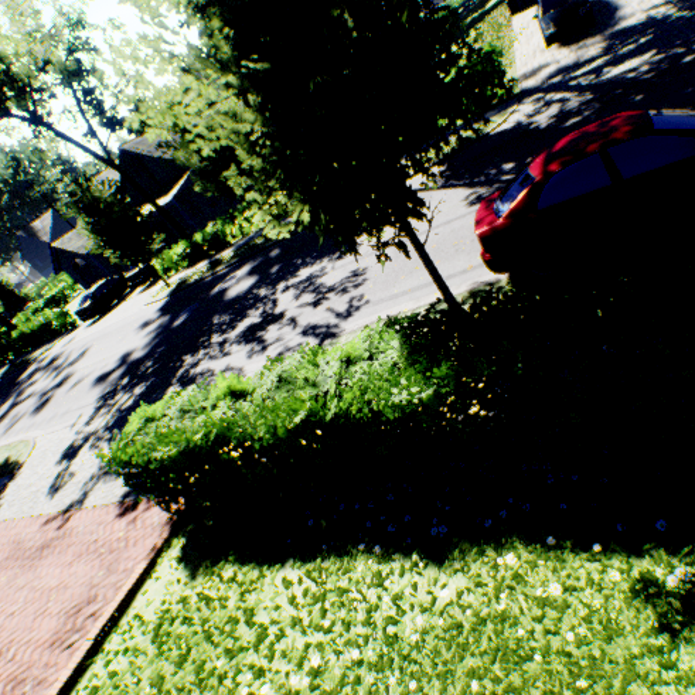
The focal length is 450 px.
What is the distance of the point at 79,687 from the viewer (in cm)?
622

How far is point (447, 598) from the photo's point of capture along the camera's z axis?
4220 mm

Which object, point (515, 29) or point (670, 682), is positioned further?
point (515, 29)

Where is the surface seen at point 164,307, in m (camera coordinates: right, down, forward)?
(-8.61, -1.97, 22.46)

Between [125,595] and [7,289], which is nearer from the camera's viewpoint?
[125,595]

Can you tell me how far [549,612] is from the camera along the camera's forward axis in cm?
358

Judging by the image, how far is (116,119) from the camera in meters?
24.2

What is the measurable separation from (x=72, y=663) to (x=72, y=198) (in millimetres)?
21676

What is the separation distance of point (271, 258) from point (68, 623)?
13.6 m

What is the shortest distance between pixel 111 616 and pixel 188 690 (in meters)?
2.52

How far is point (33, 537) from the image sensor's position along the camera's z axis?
35.9 ft

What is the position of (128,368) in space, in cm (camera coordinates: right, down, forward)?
(-802, 73, 1761)

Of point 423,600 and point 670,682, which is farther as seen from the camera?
point 423,600

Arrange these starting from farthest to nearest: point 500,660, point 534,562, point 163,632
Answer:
point 163,632 > point 534,562 > point 500,660

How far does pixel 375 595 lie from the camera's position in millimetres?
4684

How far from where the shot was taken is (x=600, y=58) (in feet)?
46.5

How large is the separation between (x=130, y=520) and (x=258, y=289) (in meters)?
8.82

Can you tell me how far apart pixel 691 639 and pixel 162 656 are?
5.53m

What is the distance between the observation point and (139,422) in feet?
25.5

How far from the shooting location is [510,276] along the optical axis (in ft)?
25.3

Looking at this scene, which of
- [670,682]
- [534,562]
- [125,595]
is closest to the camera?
[670,682]

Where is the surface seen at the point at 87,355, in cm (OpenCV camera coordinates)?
(-1281, 34, 2380)

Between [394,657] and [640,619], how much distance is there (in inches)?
81.0
